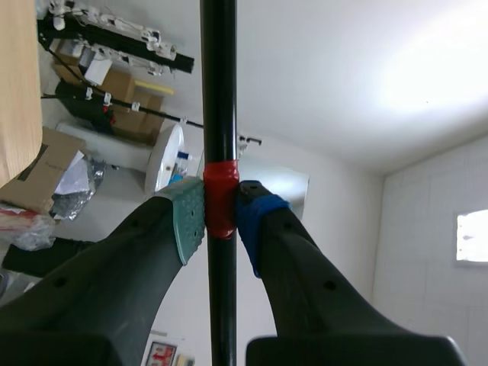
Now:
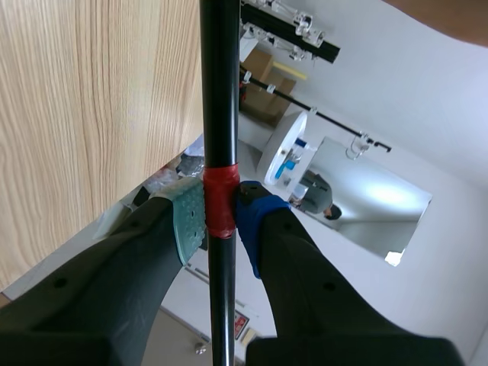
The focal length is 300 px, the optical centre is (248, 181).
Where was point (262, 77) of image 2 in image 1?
[127, 97]
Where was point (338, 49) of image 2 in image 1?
[192, 59]
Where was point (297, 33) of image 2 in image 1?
[149, 48]
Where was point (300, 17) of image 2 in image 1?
[147, 33]
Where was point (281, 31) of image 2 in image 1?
[133, 49]
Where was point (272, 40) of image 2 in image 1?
[126, 58]
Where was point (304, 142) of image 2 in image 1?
[186, 154]
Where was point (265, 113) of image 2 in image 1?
[140, 133]
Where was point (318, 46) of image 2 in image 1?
[173, 58]
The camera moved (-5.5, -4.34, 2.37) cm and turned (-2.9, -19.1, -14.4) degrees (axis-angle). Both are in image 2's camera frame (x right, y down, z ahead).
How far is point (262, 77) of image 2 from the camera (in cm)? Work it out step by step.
Match in image 1: (127, 97)
Lens distortion: small
With the camera's turn undone = (127, 97) rotated by (2.9, 19.1, 14.4) degrees = (256, 72)
Disparity in x = 256 - 262 = -6 px, too small to triangulate
Depth by eye ~ 207.7 cm
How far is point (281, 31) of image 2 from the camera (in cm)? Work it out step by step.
Match in image 1: (133, 49)
Lens distortion: small
With the camera's turn undone = (133, 49) rotated by (2.9, 19.1, 14.4) degrees = (272, 26)
Disparity in x = 272 - 281 = -9 px, too small to triangulate
Depth by eye ~ 154.9 cm
